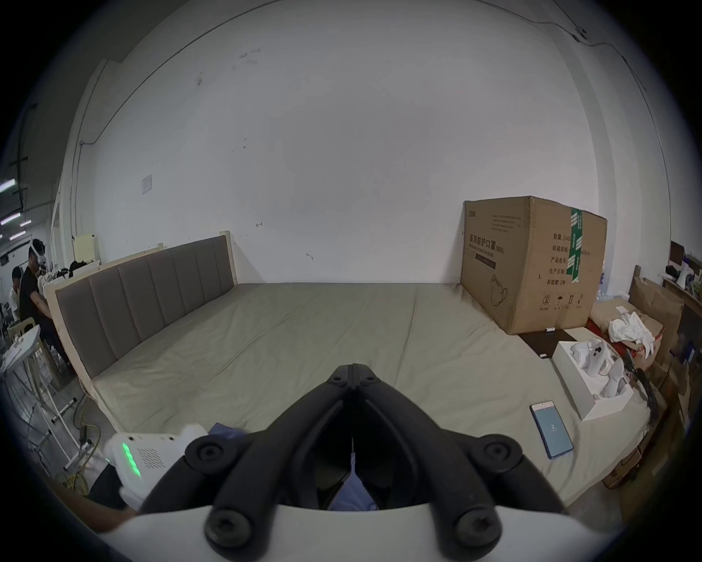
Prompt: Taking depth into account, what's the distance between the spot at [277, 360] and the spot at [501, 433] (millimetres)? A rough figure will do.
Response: 616

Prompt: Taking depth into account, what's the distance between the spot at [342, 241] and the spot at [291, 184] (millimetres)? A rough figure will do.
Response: 471

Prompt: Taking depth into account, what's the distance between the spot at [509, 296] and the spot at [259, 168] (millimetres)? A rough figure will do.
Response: 1490

